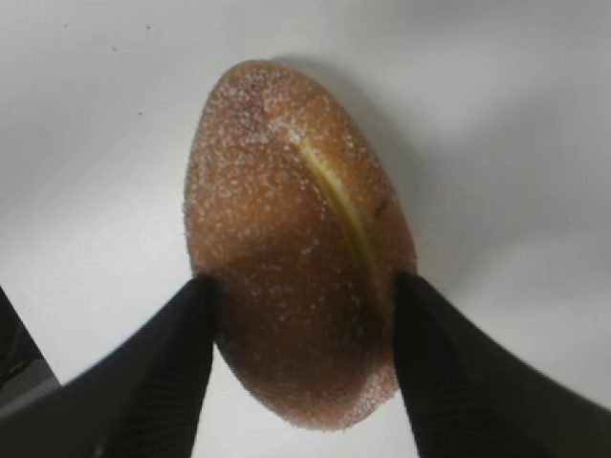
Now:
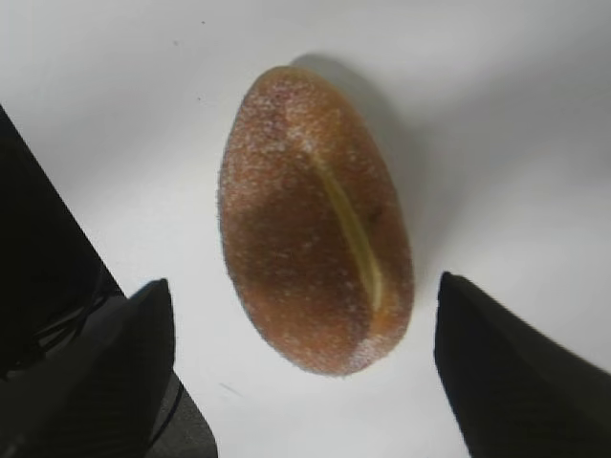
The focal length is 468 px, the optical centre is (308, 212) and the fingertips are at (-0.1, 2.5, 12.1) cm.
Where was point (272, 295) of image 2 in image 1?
[262, 323]
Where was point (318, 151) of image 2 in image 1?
[309, 140]
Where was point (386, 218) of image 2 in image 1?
[392, 214]
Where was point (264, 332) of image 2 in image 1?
[251, 377]
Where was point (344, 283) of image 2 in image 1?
[350, 298]
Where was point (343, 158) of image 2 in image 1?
[339, 144]
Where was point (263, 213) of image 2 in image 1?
[248, 217]
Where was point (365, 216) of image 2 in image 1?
[369, 211]
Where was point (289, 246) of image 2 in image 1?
[283, 255]
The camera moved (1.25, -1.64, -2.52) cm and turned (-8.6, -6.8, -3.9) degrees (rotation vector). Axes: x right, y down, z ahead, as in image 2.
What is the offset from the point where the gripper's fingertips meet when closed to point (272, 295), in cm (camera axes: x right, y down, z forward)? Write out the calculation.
Same point in image 1: (262, 323)
Lens distortion: small
Without the rotation = (262, 323) rotated by (8.6, 6.8, 3.9) degrees = (313, 249)
Disparity in y = 249 - 295 = -46 px
Pixels from centre = 249 - 212 = 37 px
Depth = (focal length * move down - pixels from centre * move ahead) / disparity = (468 * (-1.64) - 37 * (-2.52)) / (-46) = (-767.52 - (-93.24)) / (-46) = -674.28 / (-46) = 14.7 cm
Right of the camera = (x - centre x) * depth / focal length = (272 - 308) * 14.7 / 468 = -1.1 cm
Down from the camera = (y - centre y) * depth / focal length = (295 - 212) * 14.7 / 468 = 2.6 cm
Offset = (right, down, depth) - fingertips = (-1.1, 2.6, 14.7) - (-0.1, 2.5, 12.1) = (-1.0, 0.1, 2.6) cm
Between the fingers? no
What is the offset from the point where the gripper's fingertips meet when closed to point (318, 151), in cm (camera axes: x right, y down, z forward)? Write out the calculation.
Same point in image 1: (309, 140)
Lens distortion: small
Without the rotation = (309, 140) rotated by (8.6, 6.8, 3.9) degrees = (374, 67)
Disparity in y = 67 - 151 = -84 px
Pixels from centre = 67 - 212 = -145 px
Depth = (focal length * move down - pixels from centre * move ahead) / disparity = (468 * (-1.64) - (-145) * (-2.52)) / (-84) = (-767.52 - 365.4) / (-84) = -1132.92 / (-84) = 13.5 cm
Right of the camera = (x - centre x) * depth / focal length = (318 - 308) * 13.5 / 468 = 0.3 cm
Down from the camera = (y - centre y) * depth / focal length = (151 - 212) * 13.5 / 468 = -1.8 cm
Offset = (right, down, depth) - fingertips = (0.3, -1.8, 13.5) - (-0.1, 2.5, 12.1) = (0.4, -4.3, 1.4) cm
Between the fingers? no
